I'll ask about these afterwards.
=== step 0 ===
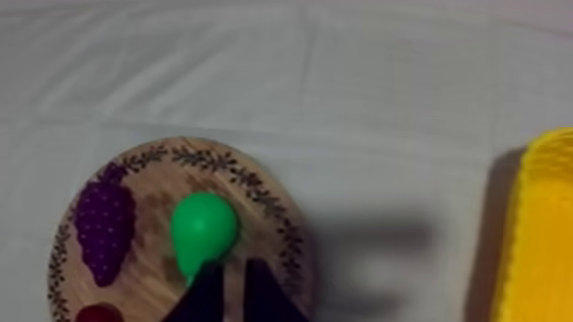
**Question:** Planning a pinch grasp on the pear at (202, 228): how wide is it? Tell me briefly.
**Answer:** Probably around 7.0 centimeters.

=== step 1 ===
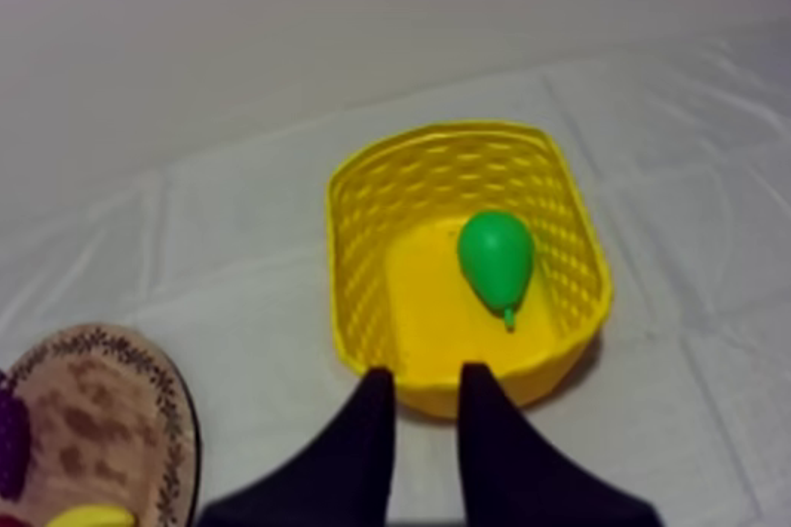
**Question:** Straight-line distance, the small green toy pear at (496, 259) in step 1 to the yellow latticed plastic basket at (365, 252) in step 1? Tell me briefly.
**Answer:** About 10.6 centimeters.

